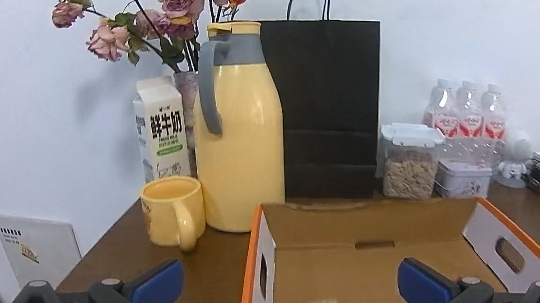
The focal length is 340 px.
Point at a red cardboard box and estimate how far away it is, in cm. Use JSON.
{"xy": [344, 252], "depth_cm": 45.8}
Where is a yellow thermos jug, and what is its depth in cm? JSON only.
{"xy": [237, 109], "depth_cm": 45.6}
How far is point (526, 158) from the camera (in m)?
0.653
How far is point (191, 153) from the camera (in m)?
0.611
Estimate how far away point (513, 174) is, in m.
0.678
